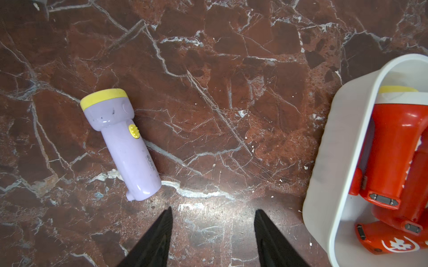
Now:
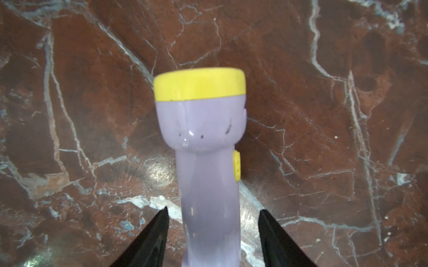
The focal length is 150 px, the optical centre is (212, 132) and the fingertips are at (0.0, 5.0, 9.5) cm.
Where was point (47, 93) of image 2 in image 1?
[36, 132]
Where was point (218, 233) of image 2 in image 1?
[131, 164]
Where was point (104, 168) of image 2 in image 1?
[77, 164]
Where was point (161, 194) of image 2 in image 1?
[113, 168]
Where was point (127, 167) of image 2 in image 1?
[89, 158]
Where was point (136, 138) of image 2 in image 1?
[90, 140]
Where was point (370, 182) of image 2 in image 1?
[226, 121]
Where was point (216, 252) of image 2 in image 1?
[136, 178]
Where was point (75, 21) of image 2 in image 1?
[44, 92]
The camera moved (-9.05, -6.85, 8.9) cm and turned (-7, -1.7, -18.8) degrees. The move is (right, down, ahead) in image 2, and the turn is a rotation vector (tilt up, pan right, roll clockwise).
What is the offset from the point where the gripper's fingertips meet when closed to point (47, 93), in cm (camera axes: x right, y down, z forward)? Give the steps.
Match in image 1: (36, 132)
Lens distortion: small
Corrected for the turn = (36, 132) rotated by (7, 1.7, 18.8) degrees = (53, 58)
Disparity in y = 58 − 93 = -35 px
Pixels from centre = 58 − 132 = -74 px
Depth = (focal length × move down − pixels from centre × move ahead) ÷ disparity = (150 × (-6.85) − (-74) × 8.9) ÷ (-35) = (-1027.5 − (-658.6)) ÷ (-35) = -368.9 ÷ (-35) = 10.5 cm
Right of the camera ≈ -11.6 cm
Down from the camera ≈ -2.6 cm
From the fingertips = (right, down, depth) − fingertips = (-11.6, -2.6, 10.5) − (0.0, 5.0, 9.5) = (-11.6, -7.6, 1.0) cm
Would closing now pinch that exact spot? no
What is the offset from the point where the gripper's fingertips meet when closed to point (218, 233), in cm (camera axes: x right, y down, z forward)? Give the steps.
Match in image 1: (131, 164)
Lens distortion: small
Corrected for the turn = (131, 164) rotated by (7, 1.7, 18.8) degrees = (134, 119)
Disparity in y = 119 − 233 = -114 px
Pixels from centre = 119 − 132 = -13 px
Depth = (focal length × move down − pixels from centre × move ahead) ÷ disparity = (150 × (-6.85) − (-13) × 8.9) ÷ (-114) = (-1027.5 − (-115.7)) ÷ (-114) = -911.8 ÷ (-114) = 8.0 cm
Right of the camera ≈ 0.3 cm
Down from the camera ≈ 5.1 cm
From the fingertips = (right, down, depth) − fingertips = (0.3, 5.1, 8.0) − (0.0, 5.0, 9.5) = (0.3, 0.1, -1.5) cm
Would closing now pinch that exact spot? yes
